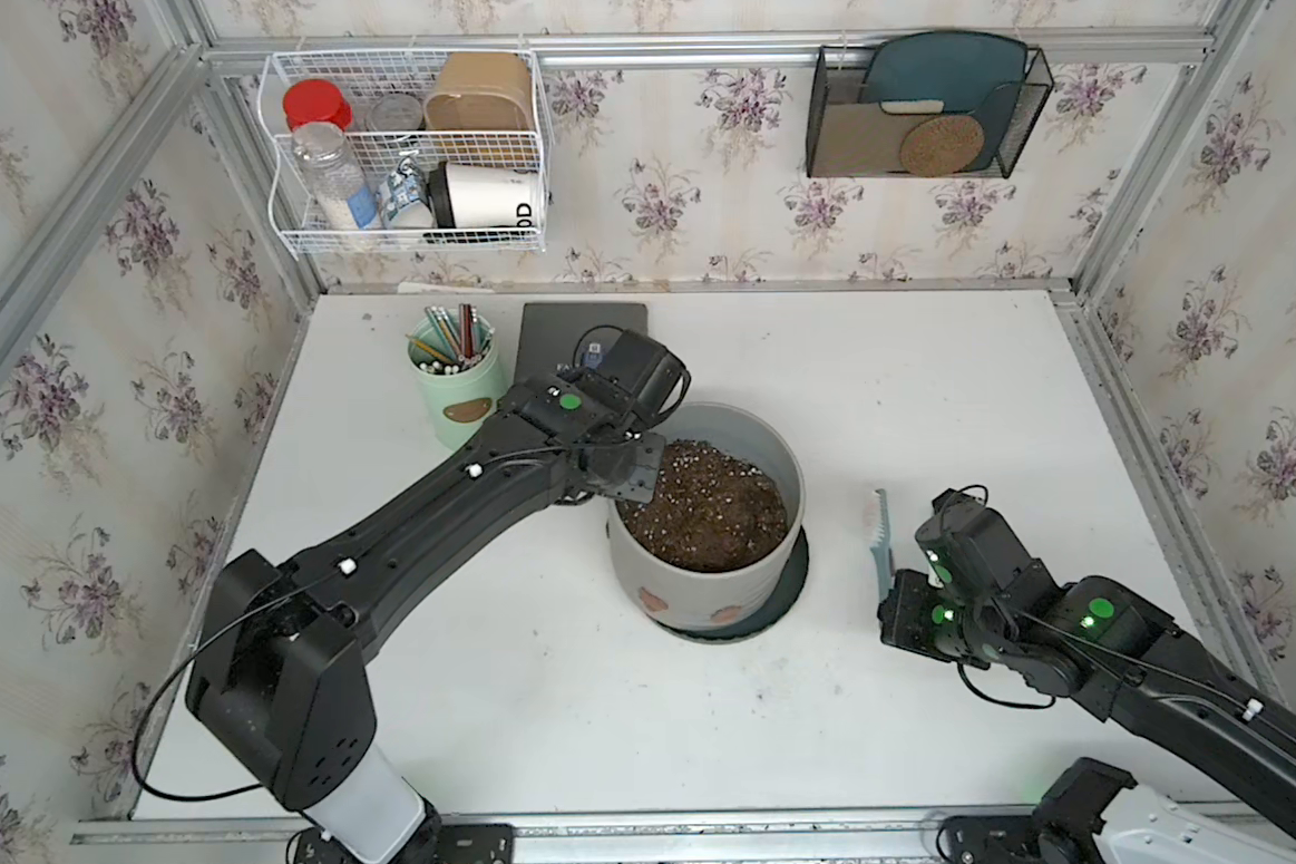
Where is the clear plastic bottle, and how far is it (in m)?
(325, 156), 0.859 m
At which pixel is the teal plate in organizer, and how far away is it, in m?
(971, 73), 0.924 m
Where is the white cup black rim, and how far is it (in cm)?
(458, 196), 94.6 cm
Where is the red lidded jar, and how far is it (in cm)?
(313, 98), 93.8 cm
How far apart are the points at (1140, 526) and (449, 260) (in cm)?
99.9
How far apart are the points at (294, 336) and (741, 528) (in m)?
0.763
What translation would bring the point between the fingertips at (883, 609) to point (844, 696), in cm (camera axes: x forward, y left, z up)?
5.1, 2.8, -10.7
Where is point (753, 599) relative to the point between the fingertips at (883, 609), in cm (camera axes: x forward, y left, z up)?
1.9, 12.5, 0.4
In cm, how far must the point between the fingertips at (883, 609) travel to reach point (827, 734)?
15.1
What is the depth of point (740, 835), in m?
0.775
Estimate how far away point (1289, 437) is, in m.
0.908
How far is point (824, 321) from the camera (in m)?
1.196
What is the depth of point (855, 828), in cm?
77.9
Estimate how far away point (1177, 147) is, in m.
1.064
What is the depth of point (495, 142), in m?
0.940
